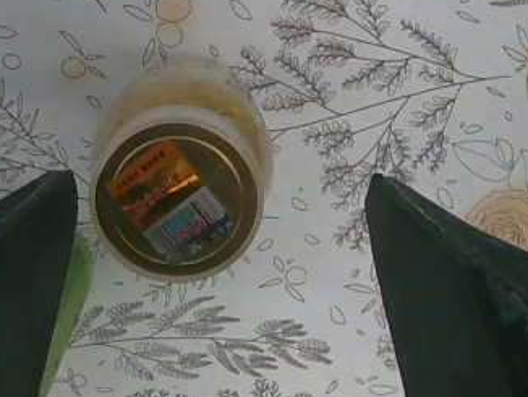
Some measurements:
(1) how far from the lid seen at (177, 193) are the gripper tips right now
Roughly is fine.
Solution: 13mm.
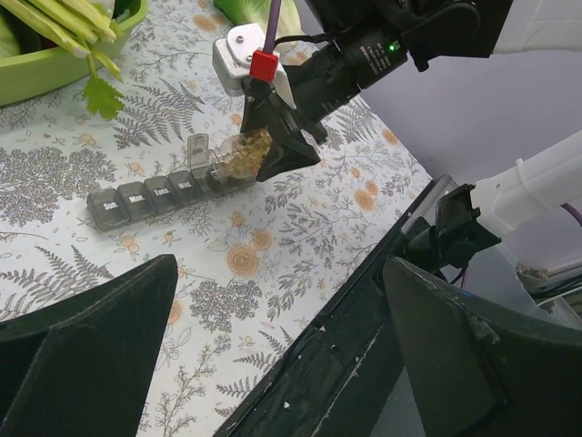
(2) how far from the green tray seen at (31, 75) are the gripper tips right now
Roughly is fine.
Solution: 342mm.
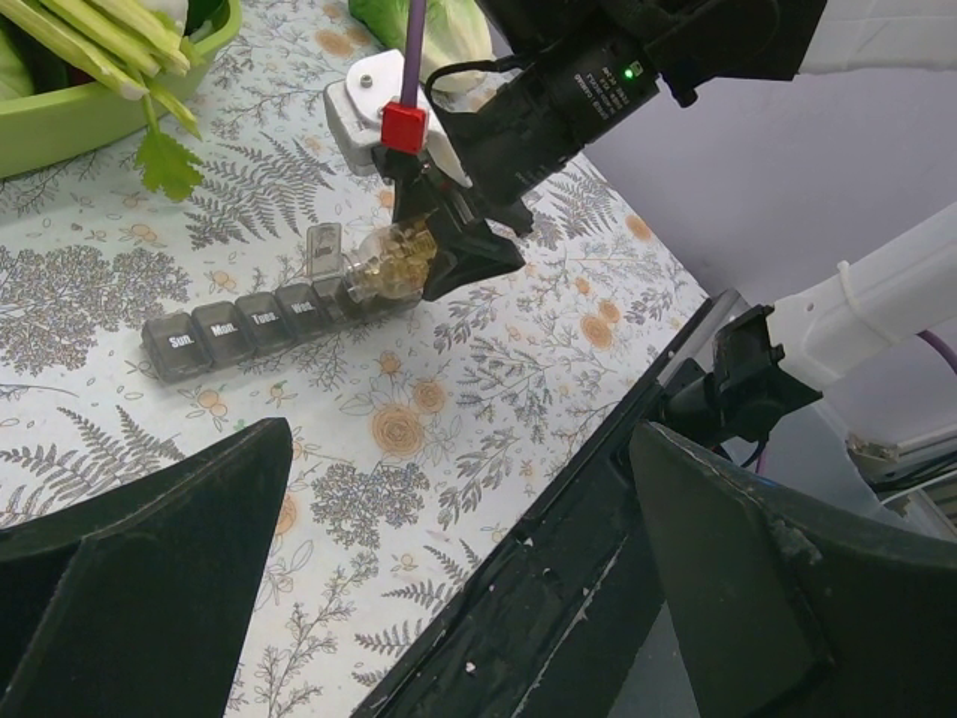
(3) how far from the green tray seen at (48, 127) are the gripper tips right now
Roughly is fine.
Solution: 342mm.
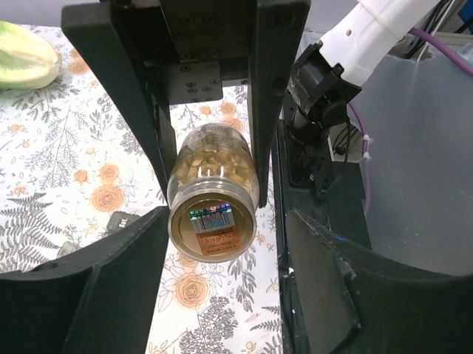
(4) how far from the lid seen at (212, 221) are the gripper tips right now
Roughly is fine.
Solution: 23mm.
